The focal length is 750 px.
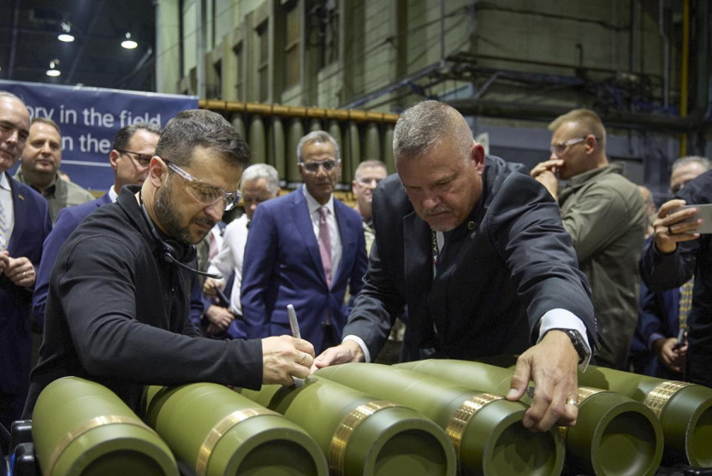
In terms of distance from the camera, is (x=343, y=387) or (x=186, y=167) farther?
(x=186, y=167)

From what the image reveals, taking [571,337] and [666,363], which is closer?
[571,337]

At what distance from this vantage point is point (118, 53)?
22.1 metres

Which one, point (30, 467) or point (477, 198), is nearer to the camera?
point (30, 467)

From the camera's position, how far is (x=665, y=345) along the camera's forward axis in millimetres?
4398

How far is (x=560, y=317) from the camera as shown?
1.60 meters

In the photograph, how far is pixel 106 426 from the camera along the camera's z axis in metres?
1.08

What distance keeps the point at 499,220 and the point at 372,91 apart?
977cm

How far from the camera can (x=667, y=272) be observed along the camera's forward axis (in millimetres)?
2812

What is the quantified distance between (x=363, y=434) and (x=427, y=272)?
1.25m

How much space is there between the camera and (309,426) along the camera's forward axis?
52.3 inches

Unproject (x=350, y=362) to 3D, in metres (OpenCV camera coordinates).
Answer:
(-0.02, 0.34, 2.03)

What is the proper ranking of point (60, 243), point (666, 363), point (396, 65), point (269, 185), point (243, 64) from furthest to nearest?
point (243, 64) > point (396, 65) > point (269, 185) > point (666, 363) > point (60, 243)

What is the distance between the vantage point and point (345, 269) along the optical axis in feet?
14.7

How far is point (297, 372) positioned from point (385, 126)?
5.66m

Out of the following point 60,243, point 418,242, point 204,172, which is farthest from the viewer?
point 60,243

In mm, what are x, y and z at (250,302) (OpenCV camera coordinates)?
(-606, 368, 4273)

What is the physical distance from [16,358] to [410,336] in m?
1.57

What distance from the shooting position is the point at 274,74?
46.3 feet

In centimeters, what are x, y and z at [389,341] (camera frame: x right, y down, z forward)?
(26, 82, 592)

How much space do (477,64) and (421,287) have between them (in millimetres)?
7874

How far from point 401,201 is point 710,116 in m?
10.4

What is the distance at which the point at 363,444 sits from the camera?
1.19 m
